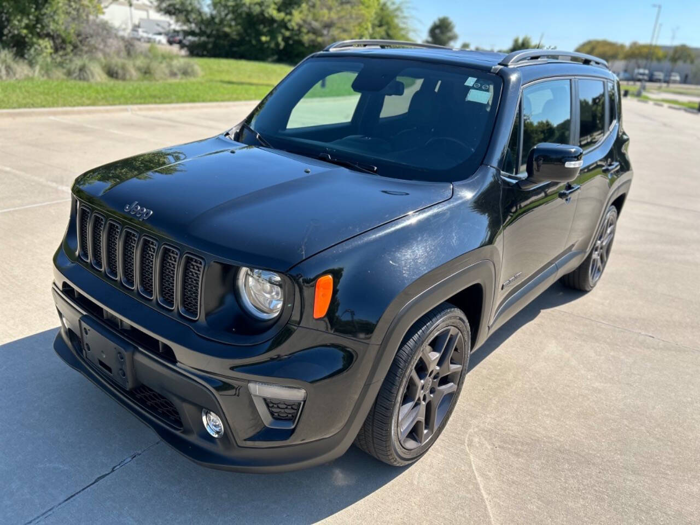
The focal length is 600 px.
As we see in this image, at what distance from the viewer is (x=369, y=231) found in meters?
2.36

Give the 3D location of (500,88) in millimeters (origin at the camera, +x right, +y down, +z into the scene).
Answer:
(808, -934, 3221)

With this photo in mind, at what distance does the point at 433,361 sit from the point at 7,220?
4.52 meters

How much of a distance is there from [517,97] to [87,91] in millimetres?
12503

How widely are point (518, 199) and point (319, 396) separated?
161 centimetres

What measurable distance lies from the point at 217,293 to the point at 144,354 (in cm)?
40

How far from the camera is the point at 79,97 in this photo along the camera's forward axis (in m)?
12.4

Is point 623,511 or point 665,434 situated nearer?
point 623,511

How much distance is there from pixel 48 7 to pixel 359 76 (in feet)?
49.0

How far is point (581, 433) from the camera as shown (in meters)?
3.29

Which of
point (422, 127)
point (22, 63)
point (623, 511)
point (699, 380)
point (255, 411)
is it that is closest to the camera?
point (255, 411)

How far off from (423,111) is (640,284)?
11.2 ft

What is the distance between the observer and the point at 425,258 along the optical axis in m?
2.47

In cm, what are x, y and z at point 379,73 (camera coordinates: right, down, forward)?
(18, -114, 362)

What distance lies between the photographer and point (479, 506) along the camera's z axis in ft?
8.77

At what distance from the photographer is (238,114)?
14.0m

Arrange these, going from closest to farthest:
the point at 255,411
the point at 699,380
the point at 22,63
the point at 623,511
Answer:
the point at 255,411
the point at 623,511
the point at 699,380
the point at 22,63

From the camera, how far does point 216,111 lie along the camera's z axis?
14094 millimetres

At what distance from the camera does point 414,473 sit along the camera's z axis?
2854mm

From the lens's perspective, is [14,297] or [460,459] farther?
[14,297]

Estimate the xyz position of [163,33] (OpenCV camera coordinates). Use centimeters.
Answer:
(-1806, -2213, 5809)

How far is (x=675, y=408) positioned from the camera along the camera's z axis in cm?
362

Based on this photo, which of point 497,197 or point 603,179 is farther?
point 603,179
